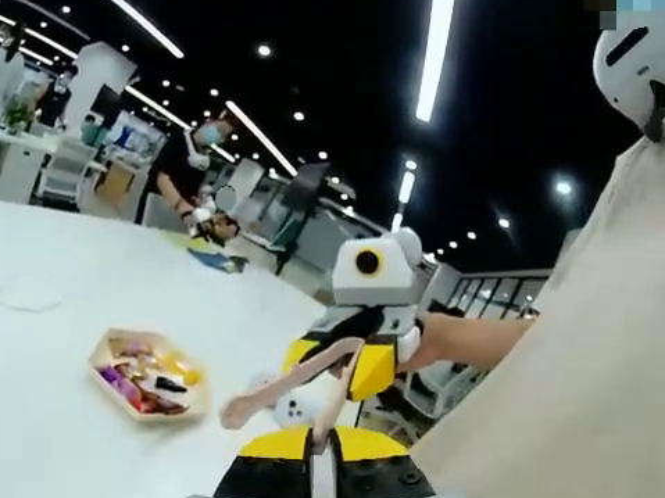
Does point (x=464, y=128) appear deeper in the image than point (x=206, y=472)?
yes
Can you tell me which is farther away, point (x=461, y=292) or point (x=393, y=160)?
point (x=461, y=292)
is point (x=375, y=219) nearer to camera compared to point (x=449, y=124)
no
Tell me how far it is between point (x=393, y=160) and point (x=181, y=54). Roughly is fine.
about 3.5 m
